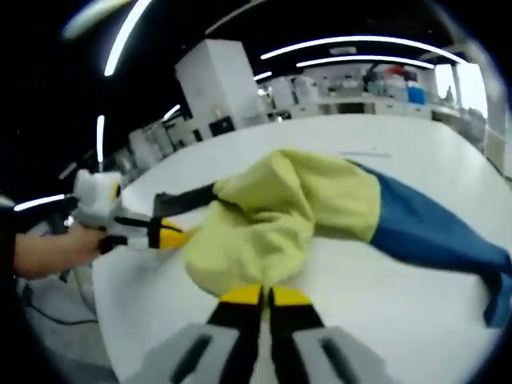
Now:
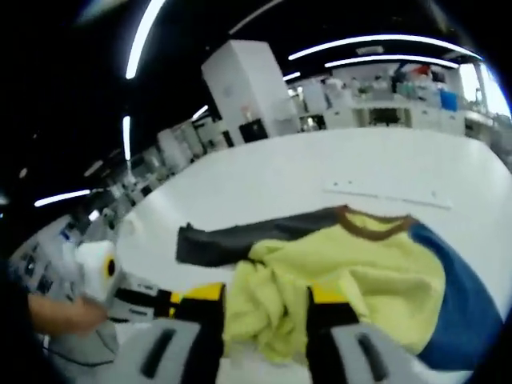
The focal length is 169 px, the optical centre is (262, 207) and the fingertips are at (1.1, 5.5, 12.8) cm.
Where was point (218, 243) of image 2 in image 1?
[188, 193]
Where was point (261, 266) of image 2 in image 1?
[222, 196]
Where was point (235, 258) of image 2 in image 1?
[202, 198]
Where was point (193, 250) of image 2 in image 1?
[167, 208]
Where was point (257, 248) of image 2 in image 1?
[218, 183]
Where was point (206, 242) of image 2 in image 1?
[179, 196]
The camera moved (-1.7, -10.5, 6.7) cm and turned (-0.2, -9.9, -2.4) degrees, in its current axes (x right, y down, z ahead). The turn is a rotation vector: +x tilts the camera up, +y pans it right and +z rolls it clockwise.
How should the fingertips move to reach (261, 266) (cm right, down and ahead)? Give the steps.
In image 1: (222, 196)
Lens distortion: small
Without the rotation = (222, 196) rotated by (0.2, 9.9, 2.4) degrees = (252, 195)
Shift in y = 195 − 266 = -71 px
Pixels from centre = 195 − 207 = -12 px
Depth = (focal length × move down − pixels from centre × move ahead) / shift = (169 × (-10.5) − (-12) × 6.7) / (-71) = (-1774.5 − (-80.4)) / (-71) = -1694.1 / (-71) = 23.9 cm
Right of the camera ≈ -0.2 cm
Down from the camera ≈ 8.7 cm
Offset = (right, down, depth) − fingertips = (-0.2, 8.7, 23.9) − (1.1, 5.5, 12.8) = (-1.3, 3.2, 11.1) cm
Between the fingers? no
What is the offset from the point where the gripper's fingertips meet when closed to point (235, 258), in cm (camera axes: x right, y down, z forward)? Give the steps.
In image 1: (202, 198)
Lens distortion: small
Without the rotation = (202, 198) rotated by (0.2, 9.9, 2.4) degrees = (234, 196)
Shift in y = 196 − 258 = -62 px
Pixels from centre = 196 − 207 = -11 px
Depth = (focal length × move down − pixels from centre × move ahead) / shift = (169 × (-10.5) − (-11) × 6.7) / (-62) = (-1774.5 − (-73.7)) / (-62) = -1700.8 / (-62) = 27.4 cm
Right of the camera ≈ -4.5 cm
Down from the camera ≈ 8.5 cm
Offset = (right, down, depth) − fingertips = (-4.5, 8.5, 27.4) − (1.1, 5.5, 12.8) = (-5.6, 3.0, 14.6) cm
Between the fingers? no
